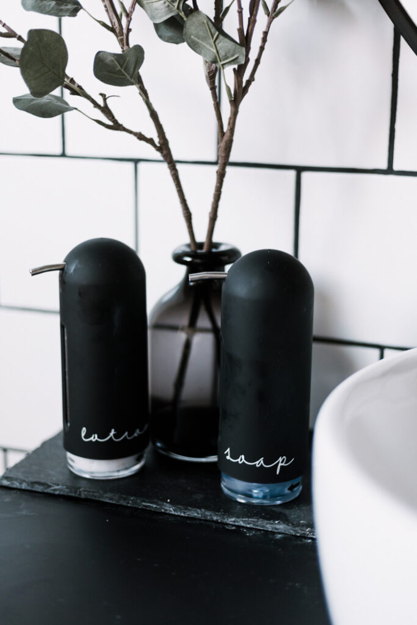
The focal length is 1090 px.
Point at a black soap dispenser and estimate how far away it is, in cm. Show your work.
Position in the image: (265, 376)
Edges: (261, 502), (267, 249)
Size in pixels = √((267 − 261)² + (502 − 249)²) = 253 px
Real size ≈ 19.2 cm
Depth = focal length × real size ÷ size in pixels = 1090 × 19.2 ÷ 253 = 82.7 cm
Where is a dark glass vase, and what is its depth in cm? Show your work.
Position in the image: (188, 359)
Edges: (181, 459), (199, 245)
Size in pixels = √((199 − 181)² + (459 − 245)²) = 215 px
Real size ≈ 18.2 cm
Depth = focal length × real size ÷ size in pixels = 1090 × 18.2 ÷ 215 = 92.3 cm
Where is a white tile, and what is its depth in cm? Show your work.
Position in the image: (236, 219)
Edges: (138, 232), (293, 196)
Size in pixels = √((293 − 138)² + (232 − 196)²) = 159 px
Real size ≈ 14.2 cm
Depth = focal length × real size ÷ size in pixels = 1090 × 14.2 ÷ 159 = 97.3 cm
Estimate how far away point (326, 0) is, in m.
0.892
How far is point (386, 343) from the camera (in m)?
0.939
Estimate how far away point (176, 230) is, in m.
0.995
